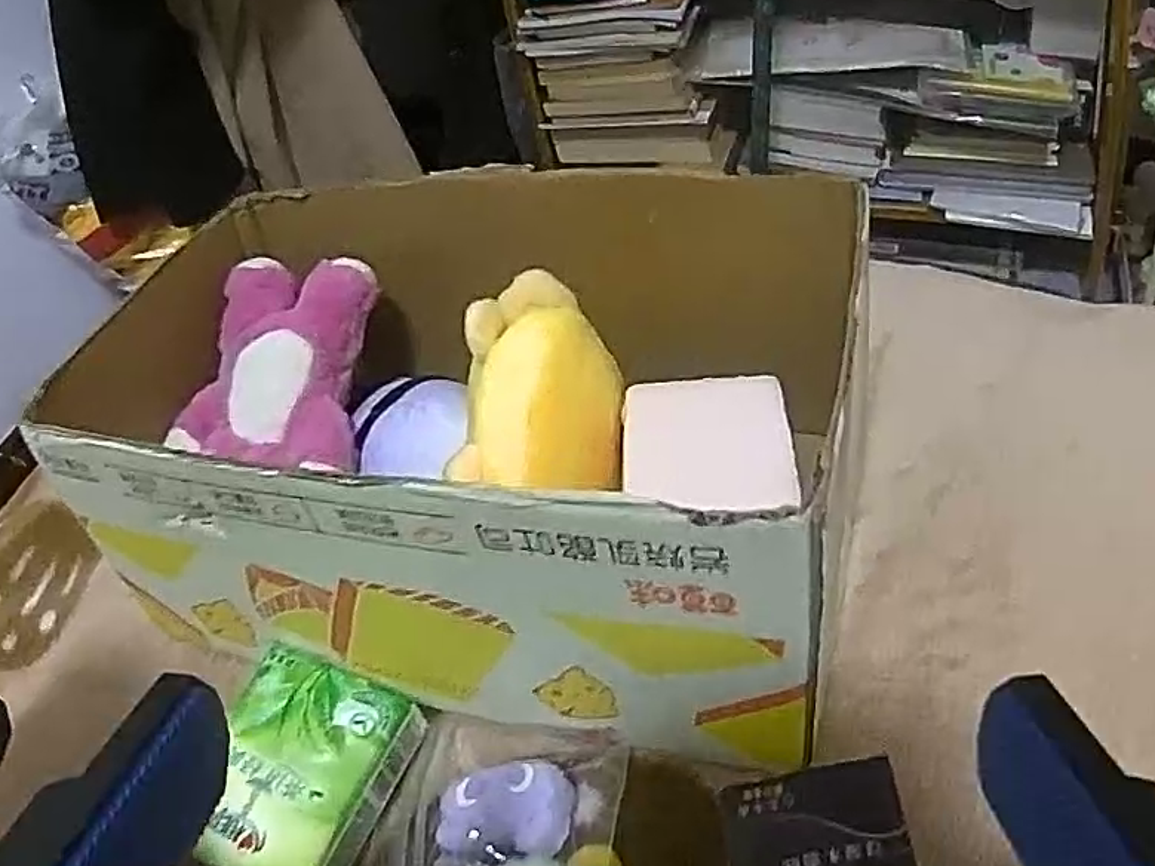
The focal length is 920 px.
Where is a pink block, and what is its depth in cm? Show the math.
Location: (707, 439)
Opposite edges: (623, 447), (793, 447)
Size in the image = 793 − 623 = 170 px
Real size ≈ 5.0 cm
Distance from the camera = focal length × real size ÷ size in the image = 920 × 5.0 ÷ 170 = 27.1 cm
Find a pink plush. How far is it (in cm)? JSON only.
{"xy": [283, 389], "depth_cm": 30.6}
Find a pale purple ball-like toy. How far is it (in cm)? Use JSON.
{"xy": [406, 423], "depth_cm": 30.8}
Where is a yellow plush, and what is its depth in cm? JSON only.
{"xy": [541, 380], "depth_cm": 26.4}
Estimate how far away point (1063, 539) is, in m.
0.287
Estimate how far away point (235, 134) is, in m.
0.990
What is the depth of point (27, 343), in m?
1.076
